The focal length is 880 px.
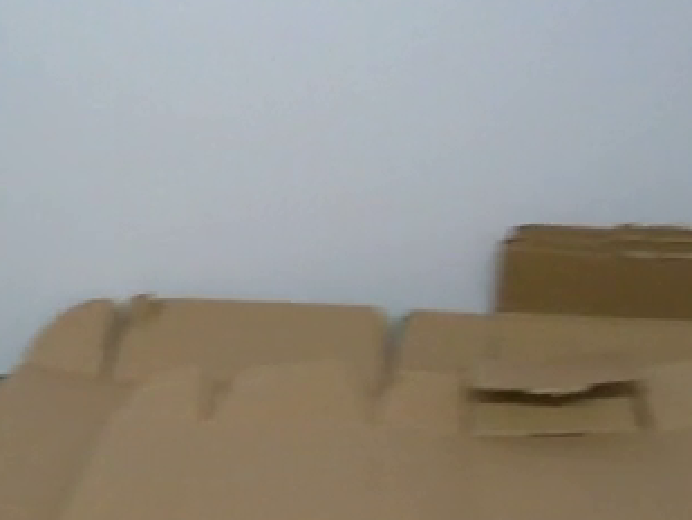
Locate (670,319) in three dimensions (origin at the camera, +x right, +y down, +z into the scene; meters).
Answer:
(0.194, 0.037, 0.547)

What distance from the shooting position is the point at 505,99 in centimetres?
52.0

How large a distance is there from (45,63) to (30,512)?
0.264 meters

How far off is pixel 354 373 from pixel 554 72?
0.200 metres

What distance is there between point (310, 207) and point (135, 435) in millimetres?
184

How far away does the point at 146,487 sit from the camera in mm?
400

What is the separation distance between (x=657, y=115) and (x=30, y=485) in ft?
1.308

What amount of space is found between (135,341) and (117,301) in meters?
0.036

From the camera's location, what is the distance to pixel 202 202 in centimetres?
54.6

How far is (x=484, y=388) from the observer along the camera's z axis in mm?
477

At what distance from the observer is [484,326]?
1.807 ft

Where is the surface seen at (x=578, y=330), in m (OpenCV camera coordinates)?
(0.140, 0.044, 0.544)

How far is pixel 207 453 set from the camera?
0.430 m

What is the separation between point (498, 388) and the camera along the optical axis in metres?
0.466

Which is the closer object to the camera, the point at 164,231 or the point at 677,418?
the point at 677,418

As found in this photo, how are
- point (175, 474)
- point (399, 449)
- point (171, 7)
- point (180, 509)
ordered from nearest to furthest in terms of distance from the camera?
1. point (180, 509)
2. point (175, 474)
3. point (399, 449)
4. point (171, 7)

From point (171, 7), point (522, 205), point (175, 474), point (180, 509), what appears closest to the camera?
point (180, 509)

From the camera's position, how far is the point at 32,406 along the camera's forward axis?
0.502 meters

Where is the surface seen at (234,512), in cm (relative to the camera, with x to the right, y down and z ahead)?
(-5.1, 11.5, 38.8)

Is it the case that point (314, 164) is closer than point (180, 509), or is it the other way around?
point (180, 509)

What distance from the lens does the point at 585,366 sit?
476mm

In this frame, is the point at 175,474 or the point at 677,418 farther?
the point at 677,418

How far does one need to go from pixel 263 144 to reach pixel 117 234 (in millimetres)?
111
